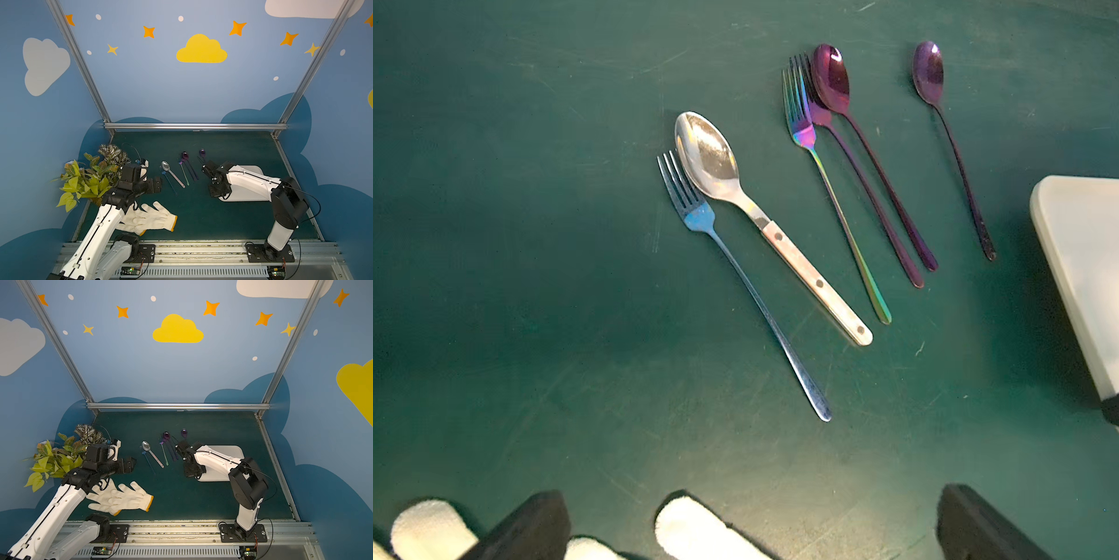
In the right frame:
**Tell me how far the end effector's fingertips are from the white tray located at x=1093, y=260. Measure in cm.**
36.1 cm.

